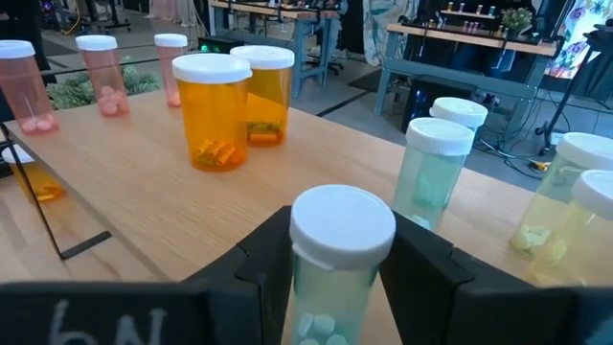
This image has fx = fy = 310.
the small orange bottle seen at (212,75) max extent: 7.3 centimeters
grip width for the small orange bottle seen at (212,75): 3.8 centimeters
